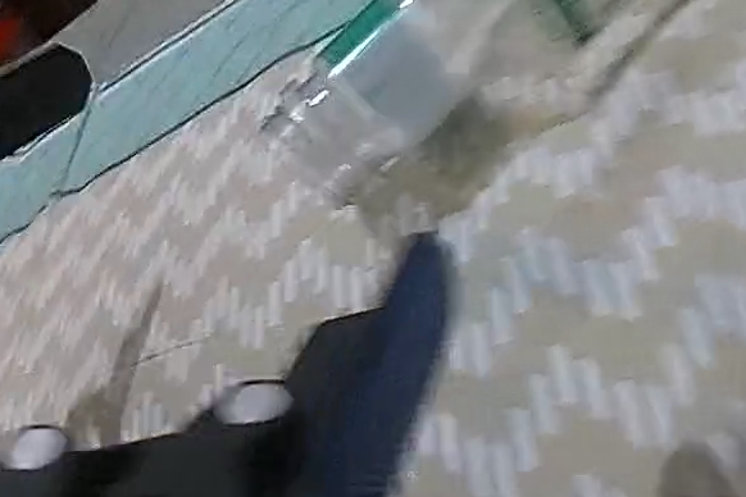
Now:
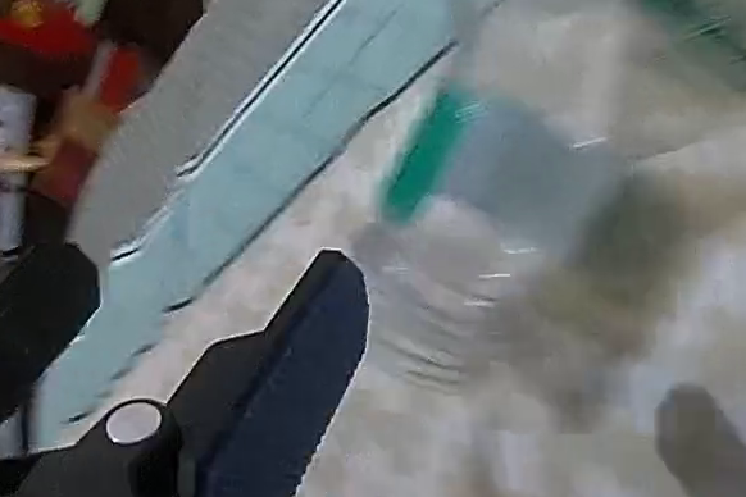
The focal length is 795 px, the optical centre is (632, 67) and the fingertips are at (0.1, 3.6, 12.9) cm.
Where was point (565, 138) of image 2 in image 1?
[439, 65]
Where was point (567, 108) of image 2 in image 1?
[446, 53]
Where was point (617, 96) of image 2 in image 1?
[480, 54]
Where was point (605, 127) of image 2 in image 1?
[467, 68]
